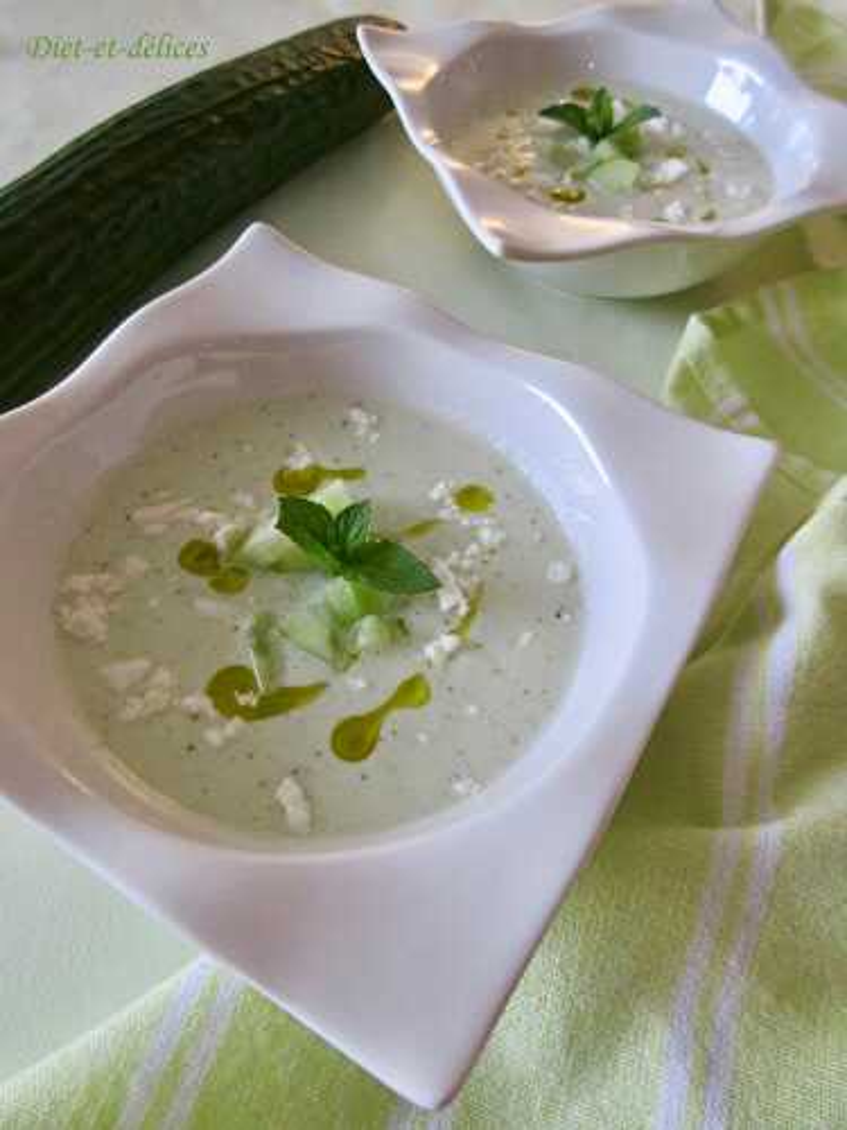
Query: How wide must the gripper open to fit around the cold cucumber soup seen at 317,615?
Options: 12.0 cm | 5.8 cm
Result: 12.0 cm
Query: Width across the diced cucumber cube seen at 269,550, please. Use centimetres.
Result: 1.6 cm.
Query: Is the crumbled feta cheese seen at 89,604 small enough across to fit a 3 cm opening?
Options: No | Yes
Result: Yes
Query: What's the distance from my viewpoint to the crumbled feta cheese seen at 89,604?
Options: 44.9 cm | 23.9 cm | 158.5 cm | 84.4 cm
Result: 44.9 cm
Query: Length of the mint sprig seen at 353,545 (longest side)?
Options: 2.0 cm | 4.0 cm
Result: 4.0 cm
